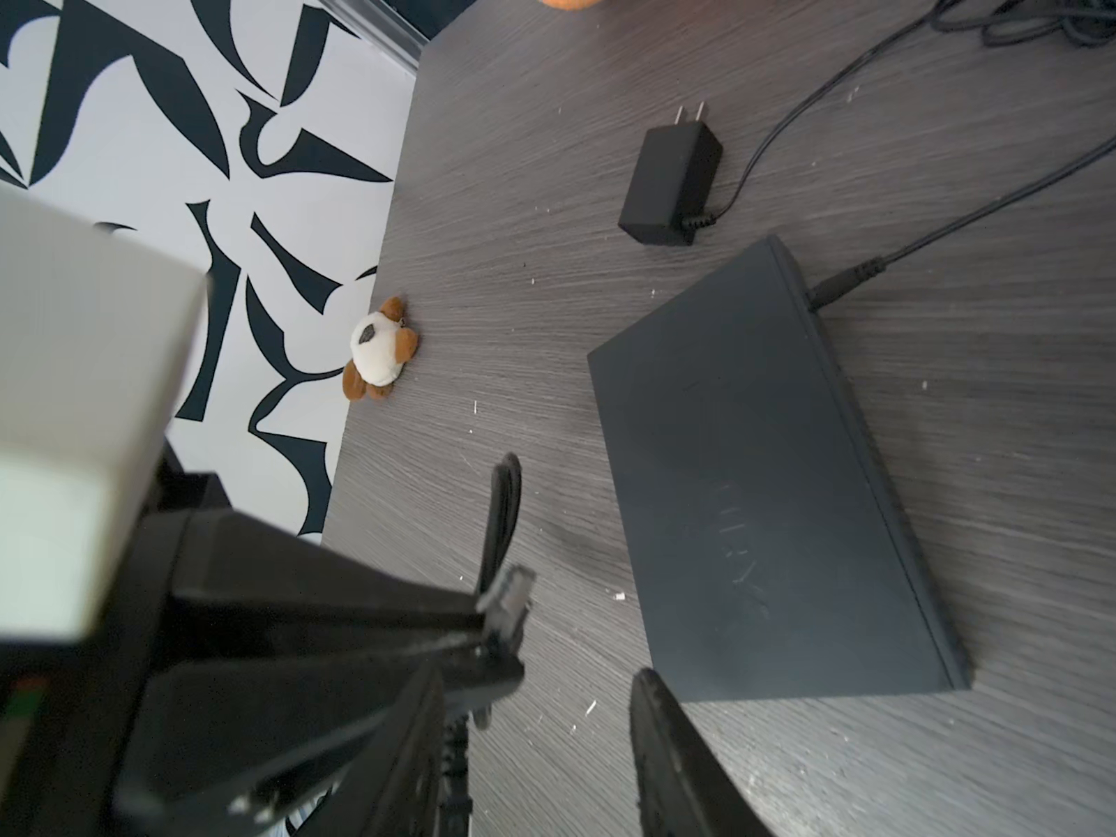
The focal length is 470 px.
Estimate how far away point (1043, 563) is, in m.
0.142
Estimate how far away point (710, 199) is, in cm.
24.5
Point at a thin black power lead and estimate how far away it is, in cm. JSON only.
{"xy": [846, 280], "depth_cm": 17.9}
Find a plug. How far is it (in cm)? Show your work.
Pixel: (679, 152)
Opposite edges: (637, 161), (710, 185)
Apparent size = √((710 - 637)² + (185 - 161)²) = 77 px
True size ≈ 4.0 cm
Depth = focal length · true size / apparent size = 470 · 4.0 / 77 = 24.4 cm
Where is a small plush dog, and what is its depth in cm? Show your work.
Pixel: (386, 341)
Opposite edges: (348, 398), (404, 310)
Apparent size = √((404 - 348)² + (398 - 310)²) = 104 px
True size ≈ 10.1 cm
Depth = focal length · true size / apparent size = 470 · 10.1 / 104 = 45.6 cm
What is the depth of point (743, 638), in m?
0.176
